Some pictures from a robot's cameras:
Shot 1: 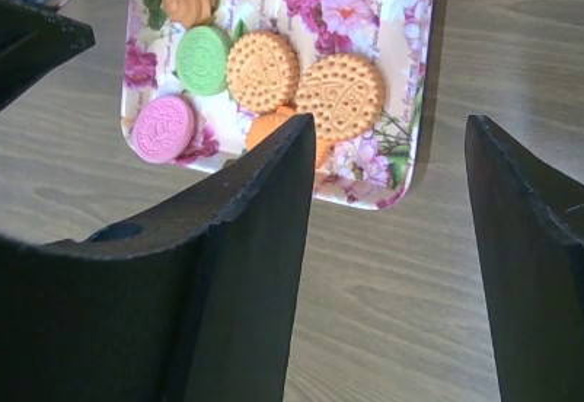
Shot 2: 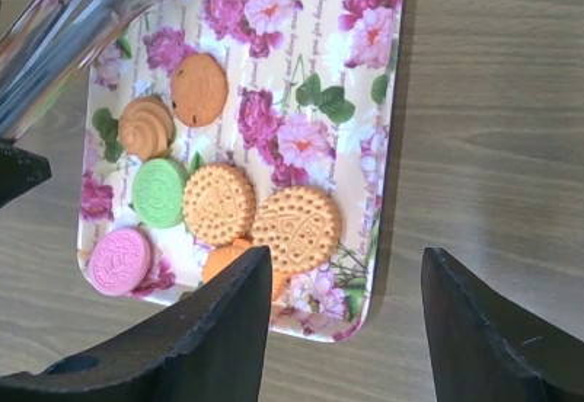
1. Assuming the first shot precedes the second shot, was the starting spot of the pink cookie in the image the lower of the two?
No
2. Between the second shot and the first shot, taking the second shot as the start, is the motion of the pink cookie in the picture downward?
No
